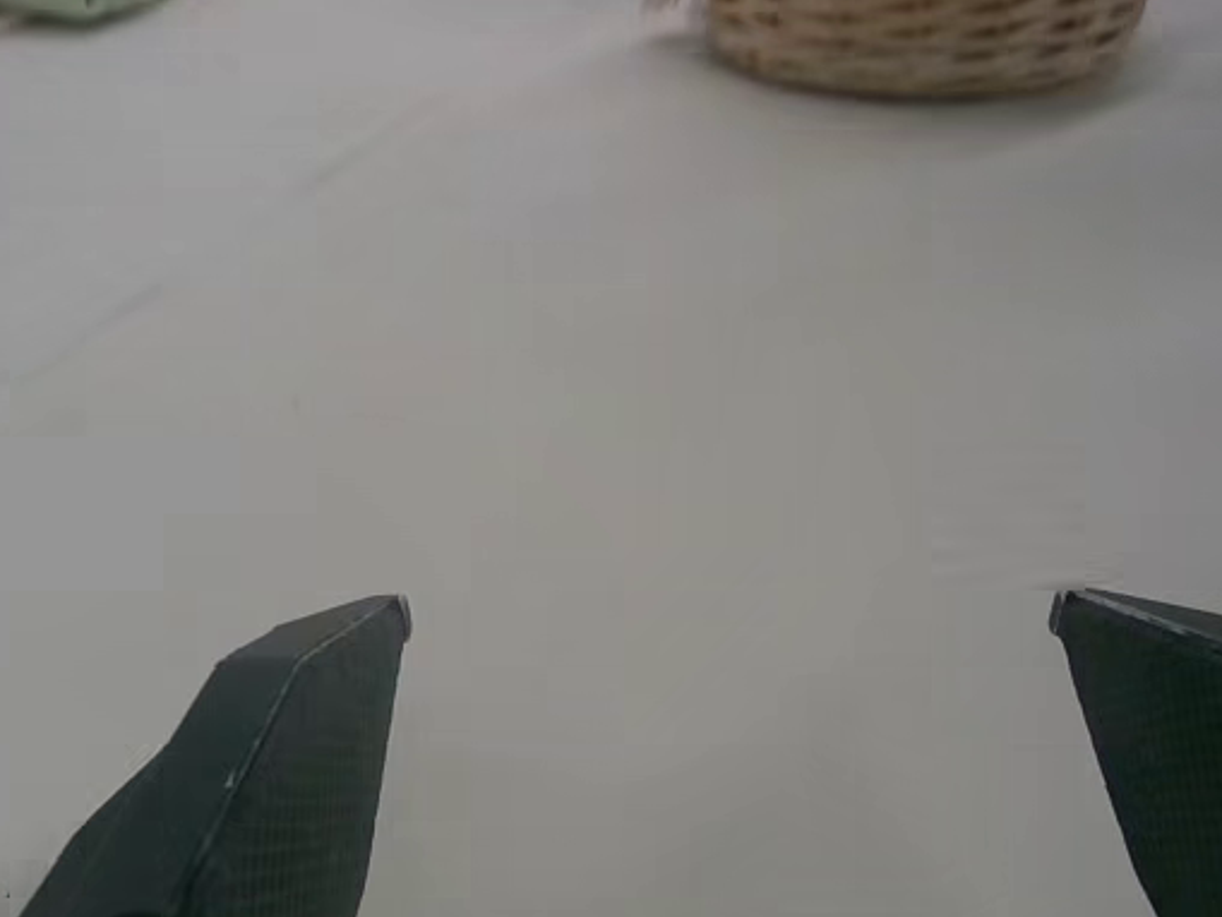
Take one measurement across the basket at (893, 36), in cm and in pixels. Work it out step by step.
Actual size ≈ 15.8 cm
Edge pixels: (709, 36), (1131, 36)
Size in pixels = 1131 - 709 = 422 px
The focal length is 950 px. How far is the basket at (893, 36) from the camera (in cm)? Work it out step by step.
Depth = focal length × actual size / size in pixels = 950 × 15.8 / 422 = 35.6 cm
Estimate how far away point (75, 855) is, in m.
0.06
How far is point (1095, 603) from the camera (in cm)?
9.6
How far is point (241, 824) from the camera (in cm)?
6.2
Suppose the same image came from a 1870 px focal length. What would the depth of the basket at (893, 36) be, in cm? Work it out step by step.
Depth = focal length × actual size / size in pixels = 1870 × 15.8 / 422 = 70.0 cm
